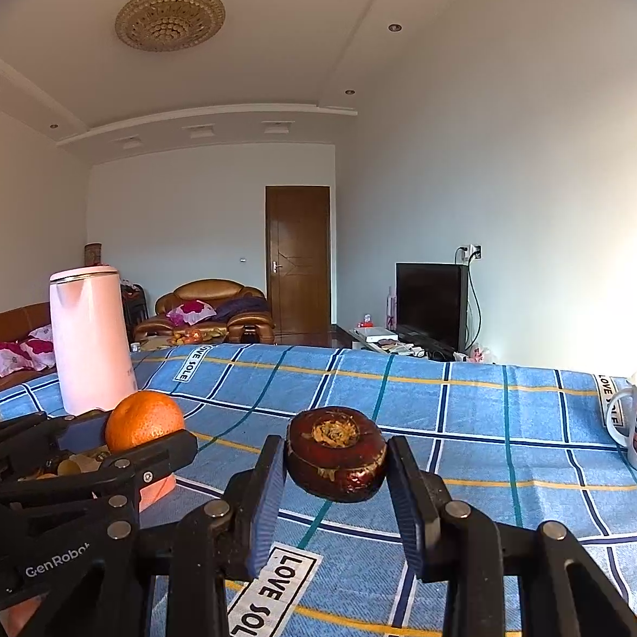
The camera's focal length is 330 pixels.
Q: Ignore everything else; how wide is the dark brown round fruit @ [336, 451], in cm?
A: 3.4 centimeters
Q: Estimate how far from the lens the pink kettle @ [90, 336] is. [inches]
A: 15.0 inches
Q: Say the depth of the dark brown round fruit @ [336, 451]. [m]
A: 0.108 meters
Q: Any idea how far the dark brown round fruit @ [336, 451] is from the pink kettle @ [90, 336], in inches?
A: 17.5 inches
